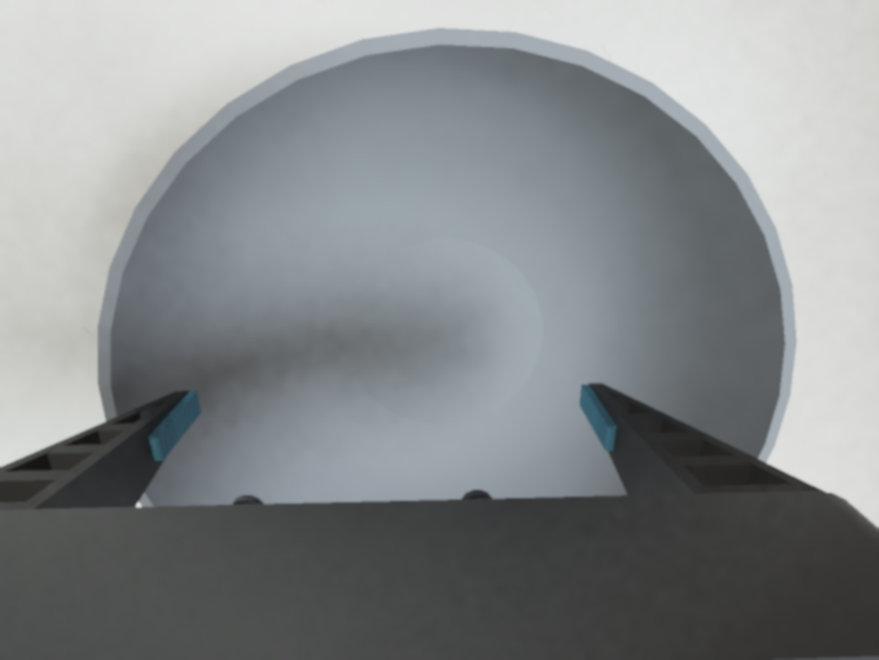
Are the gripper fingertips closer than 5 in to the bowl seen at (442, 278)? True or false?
True

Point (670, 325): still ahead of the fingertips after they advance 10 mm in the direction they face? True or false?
True

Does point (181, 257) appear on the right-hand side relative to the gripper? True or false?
False

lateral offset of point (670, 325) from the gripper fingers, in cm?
8.8 cm right

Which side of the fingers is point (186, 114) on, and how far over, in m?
0.065 m left

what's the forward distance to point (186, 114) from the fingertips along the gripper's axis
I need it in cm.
5.3 cm

